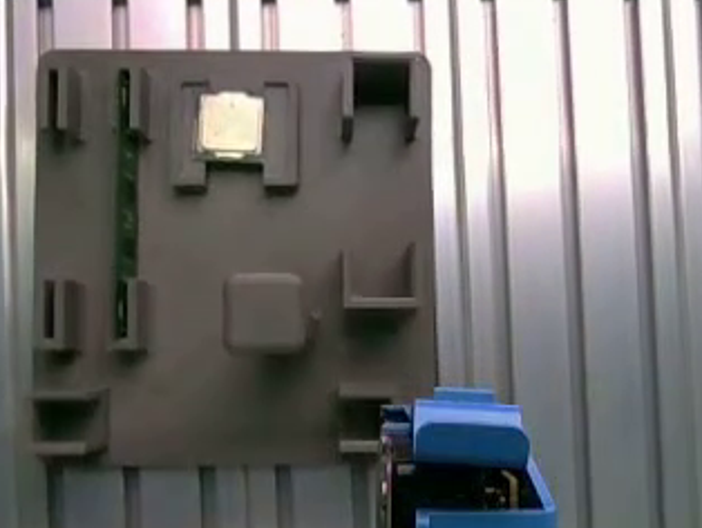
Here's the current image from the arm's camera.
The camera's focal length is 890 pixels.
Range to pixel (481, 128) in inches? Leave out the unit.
19.0
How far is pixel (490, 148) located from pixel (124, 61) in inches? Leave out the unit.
7.8
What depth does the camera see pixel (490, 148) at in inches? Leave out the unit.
18.9
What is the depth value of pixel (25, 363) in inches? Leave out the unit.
18.3
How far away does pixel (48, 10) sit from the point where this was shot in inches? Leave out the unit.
19.5
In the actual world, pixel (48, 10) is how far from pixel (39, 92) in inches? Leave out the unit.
2.5
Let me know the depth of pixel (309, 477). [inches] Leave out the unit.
18.0
